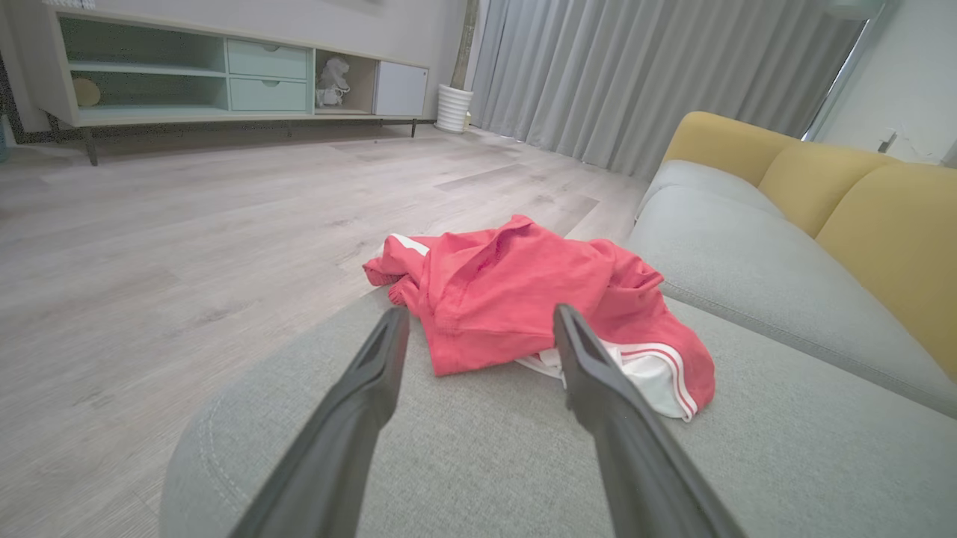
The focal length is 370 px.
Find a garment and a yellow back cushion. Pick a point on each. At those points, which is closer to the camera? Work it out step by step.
Garment: at (483, 281), depth ≈ 29.5 cm
Yellow back cushion: at (816, 170), depth ≈ 154.8 cm
Depths: 29.5 < 154.8
Closer to the camera: garment
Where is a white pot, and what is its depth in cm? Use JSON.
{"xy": [453, 98], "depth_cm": 320.3}
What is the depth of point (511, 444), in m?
0.239
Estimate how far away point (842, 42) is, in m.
2.526
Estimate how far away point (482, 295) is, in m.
0.288
